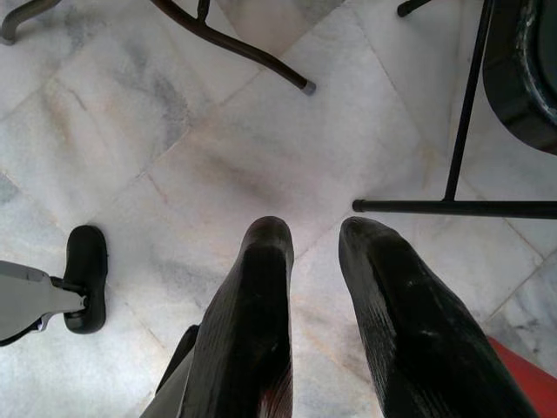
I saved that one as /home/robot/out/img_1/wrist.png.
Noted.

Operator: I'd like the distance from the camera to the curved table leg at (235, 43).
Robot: 570 millimetres
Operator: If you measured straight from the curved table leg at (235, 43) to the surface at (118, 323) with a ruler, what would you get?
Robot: 541 millimetres
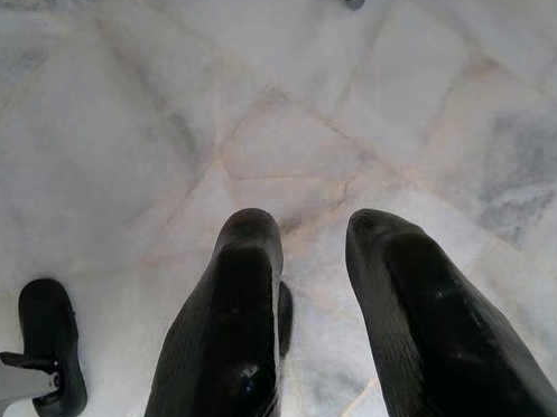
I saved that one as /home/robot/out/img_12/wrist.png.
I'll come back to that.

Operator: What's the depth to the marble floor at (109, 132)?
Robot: 684 millimetres
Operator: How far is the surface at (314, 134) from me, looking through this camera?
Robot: 710 millimetres
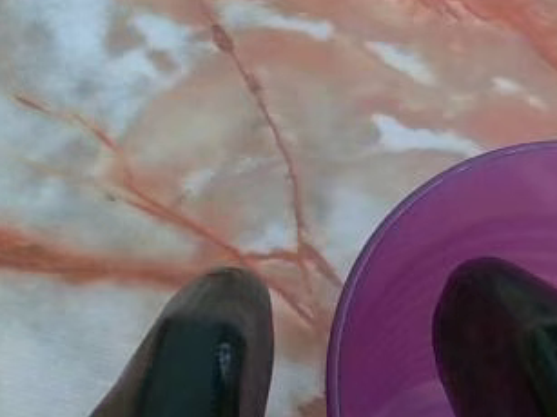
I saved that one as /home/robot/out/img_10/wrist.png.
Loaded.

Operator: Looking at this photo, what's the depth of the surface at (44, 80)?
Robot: 222 millimetres
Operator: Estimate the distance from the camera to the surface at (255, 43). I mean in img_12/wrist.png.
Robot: 721 millimetres
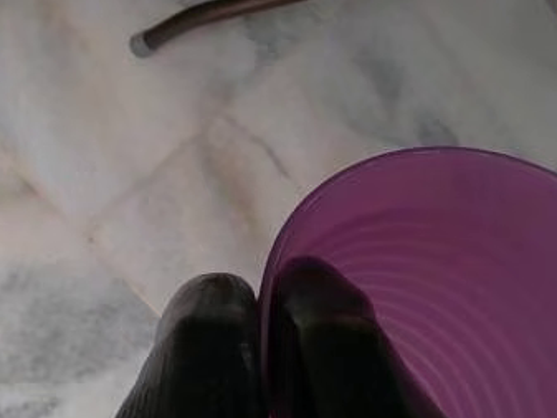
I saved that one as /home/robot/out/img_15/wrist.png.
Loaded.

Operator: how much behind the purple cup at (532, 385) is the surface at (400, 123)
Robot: 605 millimetres
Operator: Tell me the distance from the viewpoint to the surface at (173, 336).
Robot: 74 millimetres
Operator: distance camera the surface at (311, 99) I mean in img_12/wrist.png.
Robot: 717 millimetres
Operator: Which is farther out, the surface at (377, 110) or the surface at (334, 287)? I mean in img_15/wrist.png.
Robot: the surface at (377, 110)
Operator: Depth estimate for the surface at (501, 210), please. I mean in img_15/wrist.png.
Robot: 126 millimetres
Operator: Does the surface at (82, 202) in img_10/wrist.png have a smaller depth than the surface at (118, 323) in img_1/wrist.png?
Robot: yes
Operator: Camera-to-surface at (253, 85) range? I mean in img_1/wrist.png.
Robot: 683 millimetres
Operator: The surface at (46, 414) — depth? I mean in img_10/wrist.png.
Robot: 167 millimetres
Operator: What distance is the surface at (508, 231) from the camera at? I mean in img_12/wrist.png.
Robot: 719 millimetres
